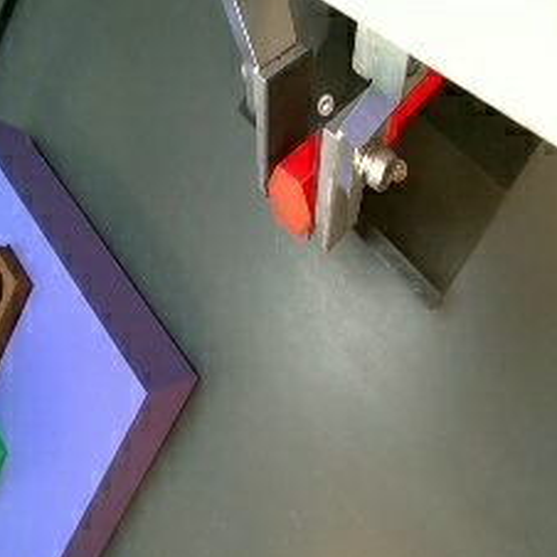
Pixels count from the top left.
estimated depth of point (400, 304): 8.4 in
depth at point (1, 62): 13.6 in
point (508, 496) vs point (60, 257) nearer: point (508, 496)
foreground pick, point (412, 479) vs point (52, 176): point (412, 479)
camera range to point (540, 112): 2.4 in
